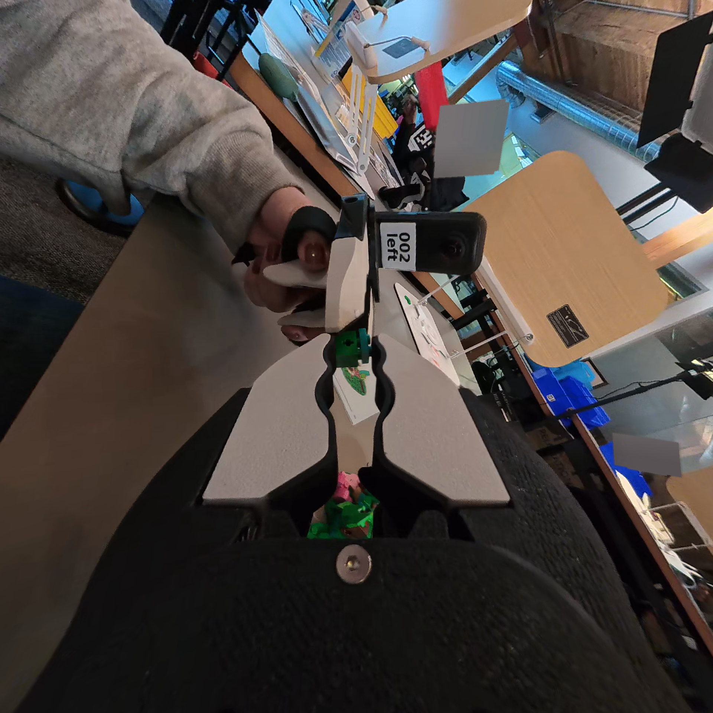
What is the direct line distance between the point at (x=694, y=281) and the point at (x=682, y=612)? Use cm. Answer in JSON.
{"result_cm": 350}
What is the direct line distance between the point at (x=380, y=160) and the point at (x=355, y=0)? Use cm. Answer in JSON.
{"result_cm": 40}
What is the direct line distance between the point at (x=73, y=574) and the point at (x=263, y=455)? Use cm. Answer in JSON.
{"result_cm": 11}
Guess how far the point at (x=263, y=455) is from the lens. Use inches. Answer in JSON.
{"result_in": 3}
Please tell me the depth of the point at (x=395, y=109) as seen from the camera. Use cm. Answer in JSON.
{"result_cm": 215}
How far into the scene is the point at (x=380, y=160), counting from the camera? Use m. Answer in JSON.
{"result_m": 1.12}
